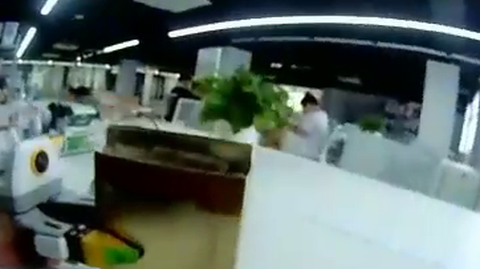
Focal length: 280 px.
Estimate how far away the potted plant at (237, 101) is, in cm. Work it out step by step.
Actual size ≈ 35.3 cm
Opposite edges: (197, 80), (284, 126)
Size in the image = √((284 − 197)² + (126 − 80)²) = 98 px
Distance from the camera = focal length × actual size / size in the image = 280 × 35.3 / 98 = 100.9 cm
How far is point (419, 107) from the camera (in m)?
4.344
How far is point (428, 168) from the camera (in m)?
1.006
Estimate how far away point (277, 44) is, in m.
5.317
